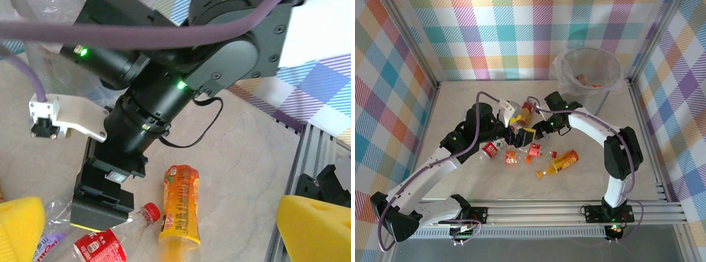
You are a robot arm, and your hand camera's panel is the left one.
How far is the red-capped bottle seen at x=99, y=250 from where the fingertips are?
(A) 15 centimeters
(B) 25 centimeters
Answer: (B) 25 centimeters
Are my finger tips less than 42 centimeters off from the orange bottle seen at x=180, y=205?
(A) No
(B) Yes
Answer: (B) Yes
